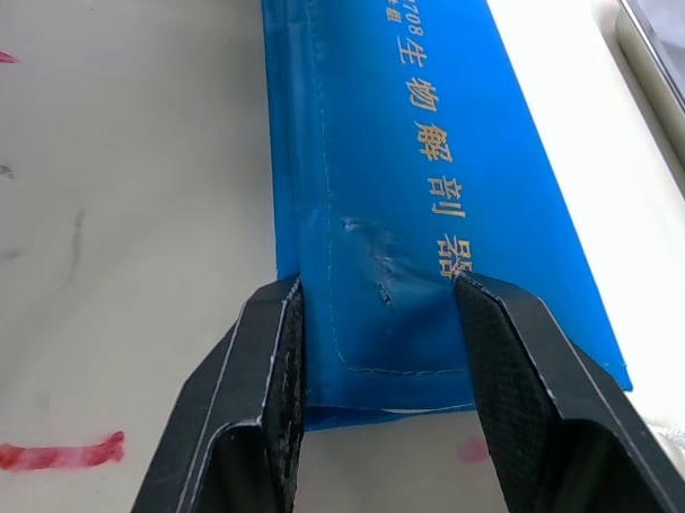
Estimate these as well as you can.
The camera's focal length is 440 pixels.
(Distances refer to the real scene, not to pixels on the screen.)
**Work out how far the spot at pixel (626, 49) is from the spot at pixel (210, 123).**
0.241 m.

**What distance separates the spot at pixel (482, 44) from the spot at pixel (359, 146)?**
0.074 m.

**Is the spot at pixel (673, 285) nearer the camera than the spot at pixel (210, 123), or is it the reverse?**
The spot at pixel (210, 123).

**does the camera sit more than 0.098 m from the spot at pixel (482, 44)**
Yes.

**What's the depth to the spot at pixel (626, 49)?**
0.243 m.

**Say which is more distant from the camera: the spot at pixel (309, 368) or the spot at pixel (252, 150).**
The spot at pixel (252, 150).

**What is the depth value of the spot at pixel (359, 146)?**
0.109 m.

